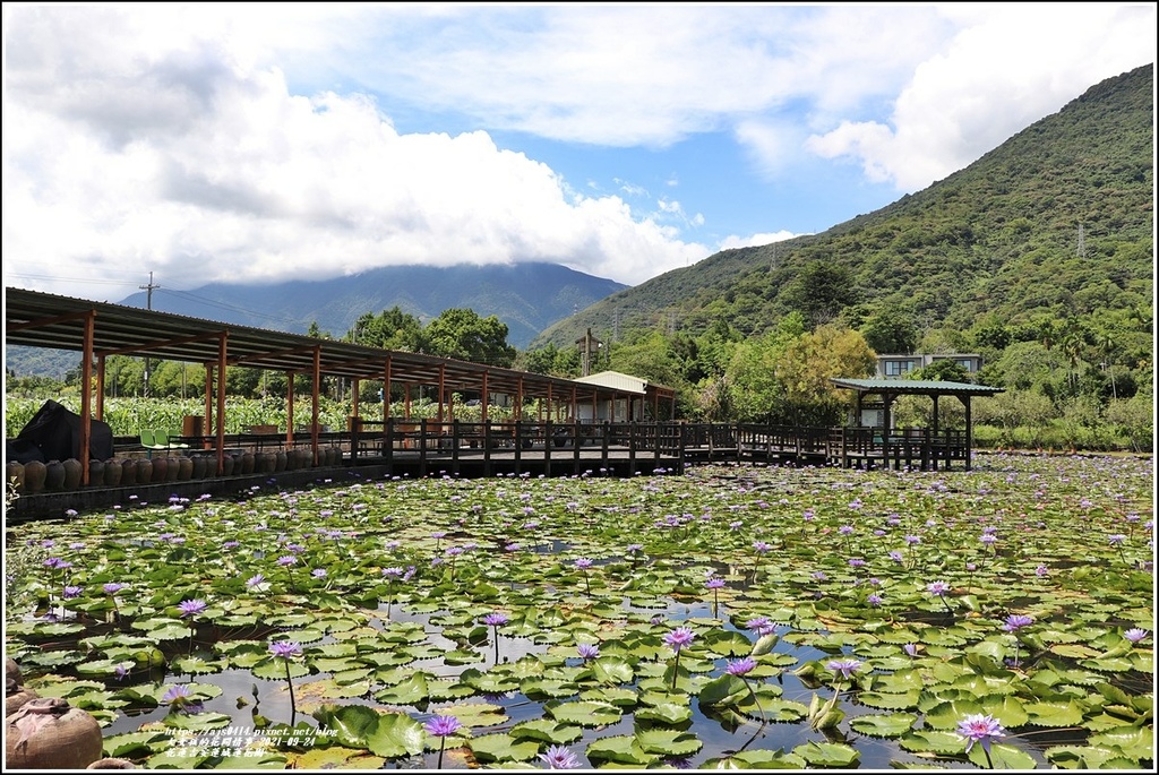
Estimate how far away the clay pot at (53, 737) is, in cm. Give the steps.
Endpoints: (4, 737), (102, 737)
True span ≈ 28.5 cm
Apparent span = 102 - 4 = 98 px
Focal length ≈ 780 px
Distance = focal length × true span / apparent span = 780 × 28.5 / 98 = 226.8 cm
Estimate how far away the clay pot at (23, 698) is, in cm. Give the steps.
Endpoints: (5, 715), (37, 695)
True span ≈ 13.2 cm
Apparent span = √((37 - 5)² + (715 - 695)²) = 38 px
Distance = focal length × true span / apparent span = 780 × 13.2 / 38 = 270.9 cm
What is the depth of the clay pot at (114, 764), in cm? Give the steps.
Endpoints: (86, 767), (136, 766)
True span ≈ 14.5 cm
Apparent span = √((136 - 86)² + (767 - 766)²) = 50 px
Distance = focal length × true span / apparent span = 780 × 14.5 / 50 = 226.2 cm
